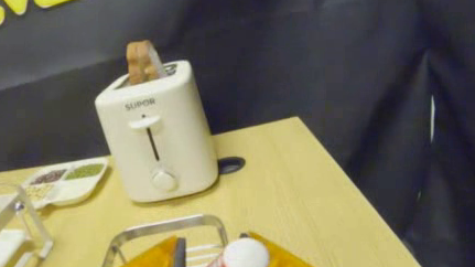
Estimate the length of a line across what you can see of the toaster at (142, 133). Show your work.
Real size ~ 12.3 cm
Endpoints: (108, 145), (204, 114)
Size in pixels = sqrt((204 - 108)**2 + (145 - 114)**2) = 101 px
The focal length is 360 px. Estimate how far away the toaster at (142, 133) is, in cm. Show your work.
Distance = focal length * real size / size in pixels = 360 * 12.3 / 101 = 43.8 cm
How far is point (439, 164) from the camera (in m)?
0.724
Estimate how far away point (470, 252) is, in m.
0.580
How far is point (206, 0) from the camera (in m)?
0.692
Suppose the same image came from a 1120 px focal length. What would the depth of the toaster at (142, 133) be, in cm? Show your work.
Distance = focal length * real size / size in pixels = 1120 * 12.3 / 101 = 136.4 cm
